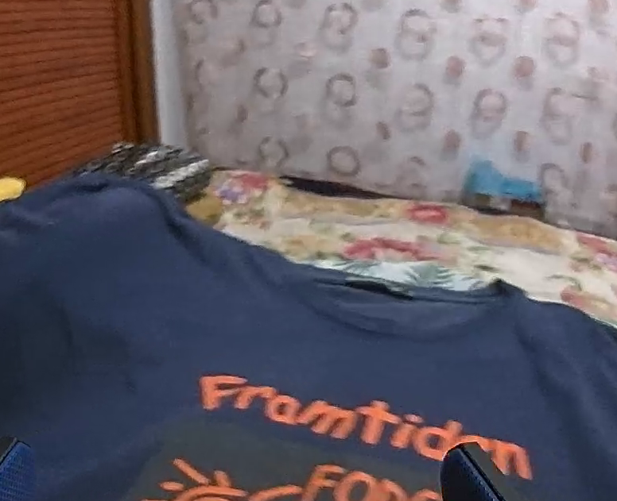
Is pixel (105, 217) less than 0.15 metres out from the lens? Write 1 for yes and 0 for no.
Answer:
0
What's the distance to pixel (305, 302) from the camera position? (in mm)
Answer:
370
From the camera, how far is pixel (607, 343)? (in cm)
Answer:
31.9
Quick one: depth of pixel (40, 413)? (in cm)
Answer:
23.6
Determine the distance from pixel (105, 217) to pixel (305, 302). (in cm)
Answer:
16.3
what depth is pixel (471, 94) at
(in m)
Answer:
1.891
